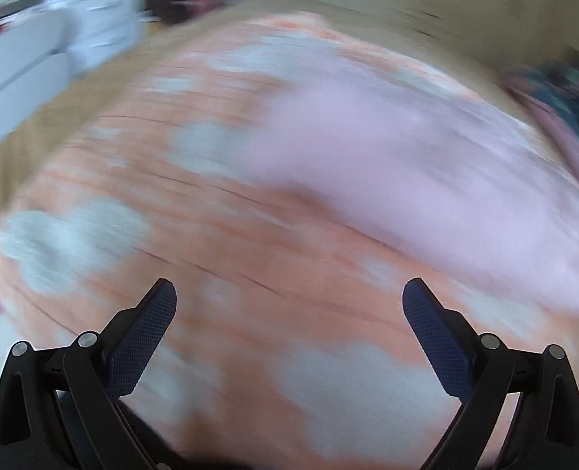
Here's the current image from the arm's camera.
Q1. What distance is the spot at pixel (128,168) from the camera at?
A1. From where the picture was taken, the spot at pixel (128,168) is about 9.3 in away.

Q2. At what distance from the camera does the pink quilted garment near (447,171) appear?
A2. Measured from the camera, the pink quilted garment near (447,171) is 11.7 in away.

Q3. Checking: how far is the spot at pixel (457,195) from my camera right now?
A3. The spot at pixel (457,195) has a depth from the camera of 10.7 in.

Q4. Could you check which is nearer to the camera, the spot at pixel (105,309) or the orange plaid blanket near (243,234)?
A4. Checking the spot at pixel (105,309) against the orange plaid blanket near (243,234), the one with less depth is the spot at pixel (105,309).

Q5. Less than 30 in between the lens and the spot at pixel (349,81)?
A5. Yes

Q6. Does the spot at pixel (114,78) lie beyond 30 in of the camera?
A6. No

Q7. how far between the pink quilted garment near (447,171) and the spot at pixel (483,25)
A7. The Euclidean distance from the pink quilted garment near (447,171) to the spot at pixel (483,25) measures 112.3 in.

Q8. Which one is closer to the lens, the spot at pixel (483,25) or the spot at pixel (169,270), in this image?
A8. Out of the spot at pixel (483,25) and the spot at pixel (169,270), closest to the camera is the spot at pixel (169,270).

